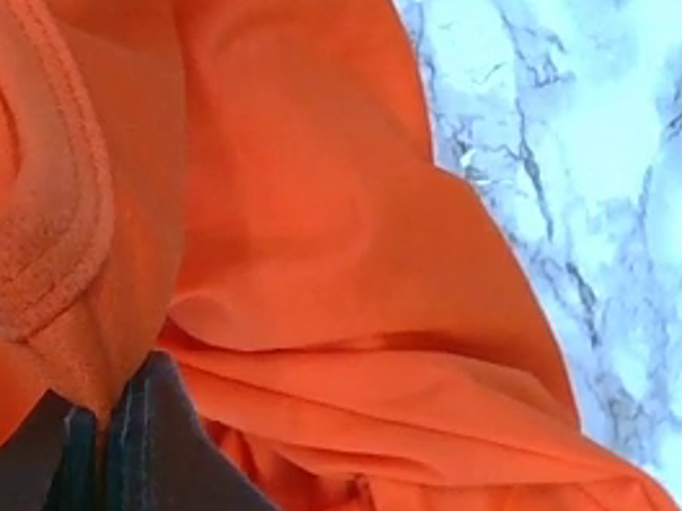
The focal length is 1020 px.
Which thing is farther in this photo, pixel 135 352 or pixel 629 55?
pixel 629 55

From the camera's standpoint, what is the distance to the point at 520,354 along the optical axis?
1.025ft

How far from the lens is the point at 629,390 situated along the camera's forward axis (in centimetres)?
36.5

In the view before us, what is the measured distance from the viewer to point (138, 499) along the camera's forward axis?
8.7 centimetres

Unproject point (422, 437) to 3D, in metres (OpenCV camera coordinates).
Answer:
(0.021, 0.049, 0.283)

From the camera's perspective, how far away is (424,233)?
11.39 inches

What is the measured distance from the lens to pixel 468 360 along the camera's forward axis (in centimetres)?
29.8

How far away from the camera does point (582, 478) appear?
29.2 centimetres

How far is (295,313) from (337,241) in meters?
0.02

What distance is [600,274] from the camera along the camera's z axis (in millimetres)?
358

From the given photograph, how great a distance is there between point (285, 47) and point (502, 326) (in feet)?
0.34

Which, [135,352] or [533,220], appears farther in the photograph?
[533,220]

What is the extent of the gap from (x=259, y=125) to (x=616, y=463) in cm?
13.8

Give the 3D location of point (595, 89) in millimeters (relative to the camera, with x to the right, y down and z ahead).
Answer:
(82, -55, 349)

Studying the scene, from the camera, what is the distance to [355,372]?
28.2 centimetres

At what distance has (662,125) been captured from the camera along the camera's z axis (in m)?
0.35

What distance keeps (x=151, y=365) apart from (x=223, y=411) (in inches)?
5.70

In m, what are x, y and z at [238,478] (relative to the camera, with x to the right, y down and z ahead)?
(-0.010, 0.021, 0.094)

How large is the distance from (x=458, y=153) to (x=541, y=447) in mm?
104

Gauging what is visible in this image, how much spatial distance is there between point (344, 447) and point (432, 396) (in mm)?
28
